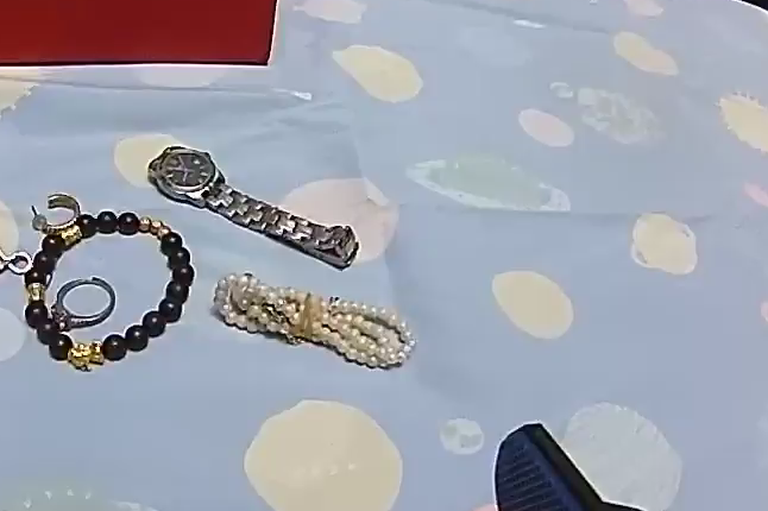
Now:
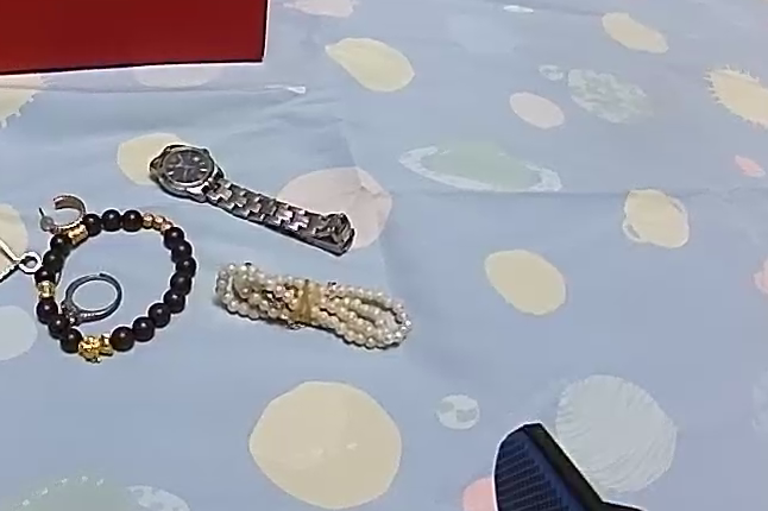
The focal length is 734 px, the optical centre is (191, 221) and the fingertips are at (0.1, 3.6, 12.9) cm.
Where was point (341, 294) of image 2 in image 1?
[344, 309]
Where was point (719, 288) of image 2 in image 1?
[725, 316]
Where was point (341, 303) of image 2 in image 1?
[344, 319]
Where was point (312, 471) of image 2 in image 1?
[308, 492]
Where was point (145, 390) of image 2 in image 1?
[137, 400]
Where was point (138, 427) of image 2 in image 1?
[128, 439]
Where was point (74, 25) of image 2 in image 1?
[75, 18]
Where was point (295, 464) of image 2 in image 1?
[291, 484]
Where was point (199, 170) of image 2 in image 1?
[199, 174]
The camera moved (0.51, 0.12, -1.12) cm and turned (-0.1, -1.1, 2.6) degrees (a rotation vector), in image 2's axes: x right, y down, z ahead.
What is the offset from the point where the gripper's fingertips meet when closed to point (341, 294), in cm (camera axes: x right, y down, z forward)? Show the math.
In image 1: (344, 309)
Lens distortion: small
With the camera's turn undone = (344, 309) rotated by (0.1, 1.1, -2.6) degrees = (363, 301)
Parallax in x = 363 - 341 = 22 px
Pixels from centre = 363 - 191 = 172 px
Depth = (focal length * move right - pixels from centre * move ahead) / parallax = (734 * 0.51 - 172 * (-1.12)) / 22 = (374.34 - (-192.64)) / 22 = 566.98 / 22 = 25.8 cm
Right of the camera = (x - centre x) * depth / focal length = (341 - 191) * 25.8 / 734 = 5.3 cm
Down from the camera = (y - centre y) * depth / focal length = (294 - 221) * 25.8 / 734 = 2.6 cm
Offset = (right, down, depth) - fingertips = (5.3, 2.6, 25.8) - (0.1, 3.6, 12.9) = (5.2, -1.0, 12.9) cm
Between the fingers? no
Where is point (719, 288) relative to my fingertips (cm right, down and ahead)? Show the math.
In image 1: (725, 316)
Lens distortion: too large to triangulate
Depth: about 25.6 cm
Right of the camera: about 22.9 cm
Down from the camera: about 2.9 cm
Offset = (right, down, depth) - fingertips = (22.9, 2.9, 25.6) - (0.1, 3.6, 12.9) = (22.8, -0.7, 12.7) cm
Between the fingers? no
